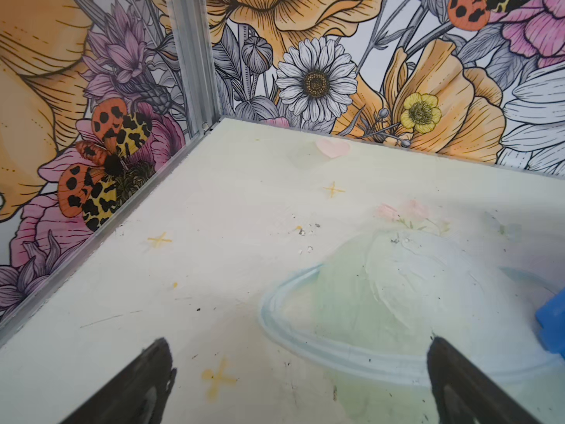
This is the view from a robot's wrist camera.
What distance is the spot at (214, 180) from the camera at?
(A) 17.5 centimetres
(B) 33.7 centimetres
B
Give me the depth of the spot at (272, 199).
(A) 14.1 centimetres
(B) 31.2 centimetres
(C) 9.5 centimetres
(D) 21.0 centimetres
B
Which is closer to where the photo was taken from, the spot at (183, 418) or the spot at (450, 225)?
(A) the spot at (450, 225)
(B) the spot at (183, 418)
B
